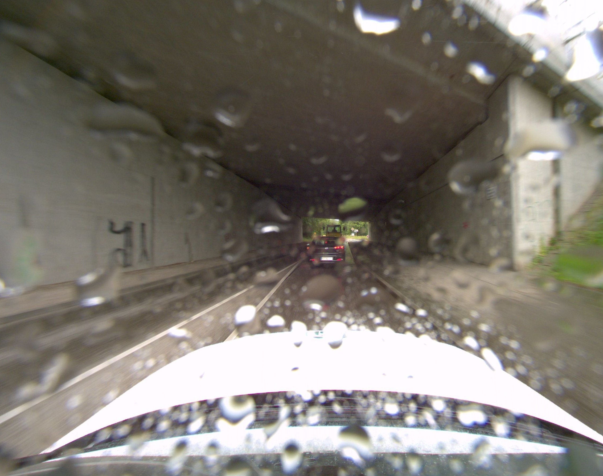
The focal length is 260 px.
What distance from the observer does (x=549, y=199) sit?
8729 millimetres

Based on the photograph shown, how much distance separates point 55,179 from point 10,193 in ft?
3.96

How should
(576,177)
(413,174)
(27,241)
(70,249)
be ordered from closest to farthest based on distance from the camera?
(27,241) → (70,249) → (576,177) → (413,174)

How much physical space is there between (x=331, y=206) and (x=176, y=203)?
2729 cm

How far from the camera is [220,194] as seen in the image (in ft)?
59.6

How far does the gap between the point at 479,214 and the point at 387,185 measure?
14331 millimetres

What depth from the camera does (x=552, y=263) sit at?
309 inches

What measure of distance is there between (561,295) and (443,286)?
2.22 metres

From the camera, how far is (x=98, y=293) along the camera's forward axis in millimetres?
6976

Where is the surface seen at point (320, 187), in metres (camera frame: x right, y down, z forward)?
(2.01, -5.15, 26.26)

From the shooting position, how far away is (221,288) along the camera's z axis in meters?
7.60

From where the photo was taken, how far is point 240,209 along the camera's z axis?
2159 centimetres

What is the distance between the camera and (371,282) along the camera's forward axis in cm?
791

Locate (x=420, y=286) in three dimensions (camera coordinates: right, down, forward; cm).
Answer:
(309, 124, 646)

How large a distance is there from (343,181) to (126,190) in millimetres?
16595

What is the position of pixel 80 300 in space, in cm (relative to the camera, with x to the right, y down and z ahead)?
(-490, 138, 624)

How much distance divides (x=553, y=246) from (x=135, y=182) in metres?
16.2

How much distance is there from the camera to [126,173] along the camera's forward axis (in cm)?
1064

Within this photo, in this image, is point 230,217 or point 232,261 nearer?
point 232,261

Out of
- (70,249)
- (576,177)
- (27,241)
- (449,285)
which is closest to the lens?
(449,285)

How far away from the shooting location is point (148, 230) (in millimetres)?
11786

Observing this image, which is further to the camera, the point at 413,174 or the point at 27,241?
the point at 413,174
